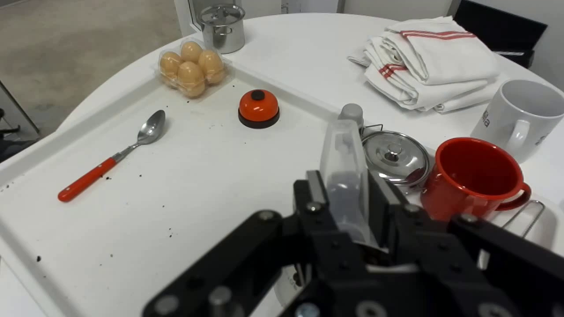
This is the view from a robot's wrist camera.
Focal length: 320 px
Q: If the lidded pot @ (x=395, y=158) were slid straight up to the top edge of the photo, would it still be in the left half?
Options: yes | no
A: no
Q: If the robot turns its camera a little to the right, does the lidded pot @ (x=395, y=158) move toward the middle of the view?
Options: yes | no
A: yes
